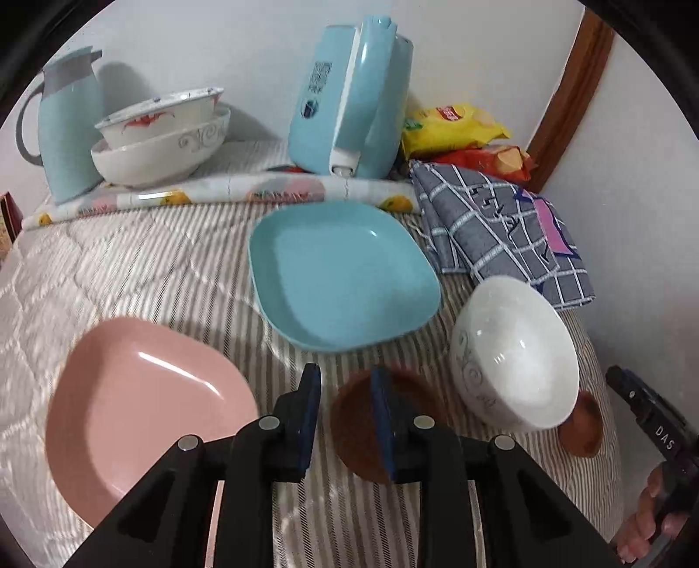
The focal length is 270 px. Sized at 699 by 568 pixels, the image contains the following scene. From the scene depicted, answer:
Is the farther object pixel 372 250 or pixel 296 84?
pixel 296 84

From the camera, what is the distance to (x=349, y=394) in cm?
14.6

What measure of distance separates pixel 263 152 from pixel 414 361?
0.34 m

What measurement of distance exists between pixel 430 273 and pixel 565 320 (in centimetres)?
23.7

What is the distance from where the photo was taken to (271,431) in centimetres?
7.2

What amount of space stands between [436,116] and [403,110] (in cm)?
9.9

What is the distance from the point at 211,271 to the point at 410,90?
0.41m

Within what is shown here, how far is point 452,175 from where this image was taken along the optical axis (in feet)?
0.84

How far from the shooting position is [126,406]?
126mm

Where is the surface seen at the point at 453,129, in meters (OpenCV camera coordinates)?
(0.154, -0.245, 0.299)

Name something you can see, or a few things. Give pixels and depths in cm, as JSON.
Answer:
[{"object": "white patterned bowl", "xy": [516, 354], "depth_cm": 19.6}, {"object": "folded grey checked cloth", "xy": [503, 227], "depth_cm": 26.3}, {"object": "blue square plate", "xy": [341, 275], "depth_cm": 22.3}, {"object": "rolled floral cloth", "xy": [219, 192], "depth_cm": 23.7}, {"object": "pink plate", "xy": [140, 411], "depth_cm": 12.8}, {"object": "upright blue appliance", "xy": [350, 96], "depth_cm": 17.6}]

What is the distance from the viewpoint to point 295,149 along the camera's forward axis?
28.9 centimetres

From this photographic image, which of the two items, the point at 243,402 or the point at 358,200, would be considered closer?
the point at 243,402

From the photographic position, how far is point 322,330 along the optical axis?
0.640 feet

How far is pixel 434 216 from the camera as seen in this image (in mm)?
252

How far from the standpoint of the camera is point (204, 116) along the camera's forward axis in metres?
0.22

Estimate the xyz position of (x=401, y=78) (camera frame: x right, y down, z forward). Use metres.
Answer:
(0.064, -0.253, 0.217)

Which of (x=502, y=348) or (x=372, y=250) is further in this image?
(x=372, y=250)
